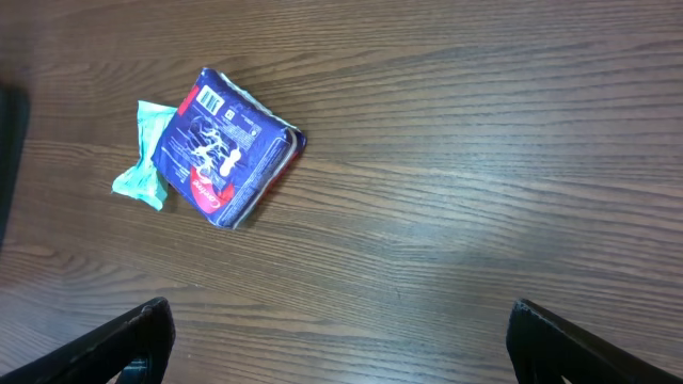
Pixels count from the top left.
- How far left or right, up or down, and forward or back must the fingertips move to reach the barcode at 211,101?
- 13.1 cm to the left; 0.7 cm up; 28.5 cm forward
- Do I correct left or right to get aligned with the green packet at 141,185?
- Left
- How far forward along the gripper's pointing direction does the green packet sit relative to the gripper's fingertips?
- 30.5 cm
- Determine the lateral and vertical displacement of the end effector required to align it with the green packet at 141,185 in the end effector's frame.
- 23.9 cm to the left; 9.5 cm down
